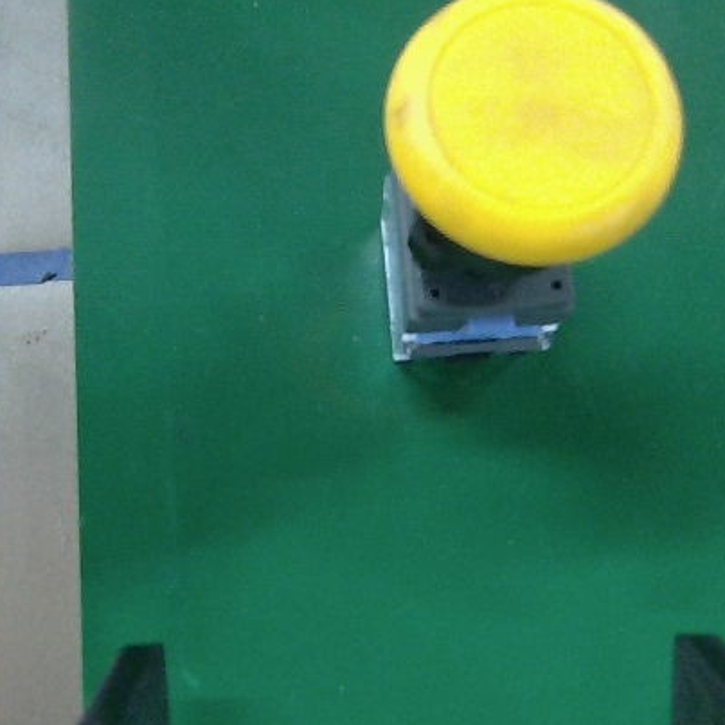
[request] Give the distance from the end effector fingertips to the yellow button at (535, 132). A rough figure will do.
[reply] approximately 4 in
